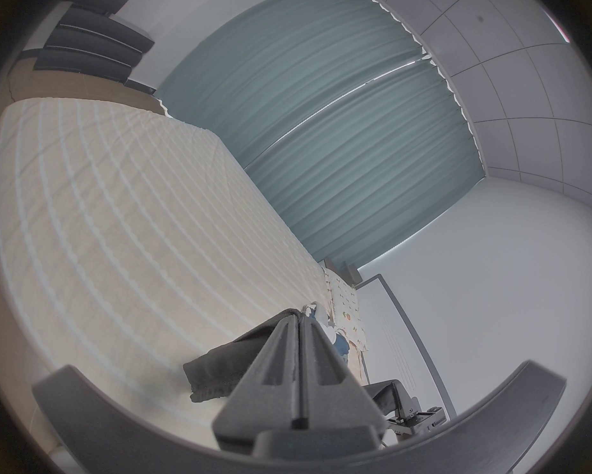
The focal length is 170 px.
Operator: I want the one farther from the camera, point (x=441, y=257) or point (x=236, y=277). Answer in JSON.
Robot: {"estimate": "point (x=441, y=257)"}
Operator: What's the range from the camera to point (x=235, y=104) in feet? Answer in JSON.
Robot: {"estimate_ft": 4.4}
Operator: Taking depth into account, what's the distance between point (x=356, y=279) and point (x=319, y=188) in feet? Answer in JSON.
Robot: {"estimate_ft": 3.5}
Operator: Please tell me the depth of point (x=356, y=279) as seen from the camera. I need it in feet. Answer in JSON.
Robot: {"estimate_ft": 5.8}
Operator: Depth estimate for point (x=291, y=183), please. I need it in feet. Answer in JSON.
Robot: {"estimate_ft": 5.4}
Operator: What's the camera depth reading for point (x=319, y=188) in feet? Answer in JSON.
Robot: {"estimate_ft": 5.4}
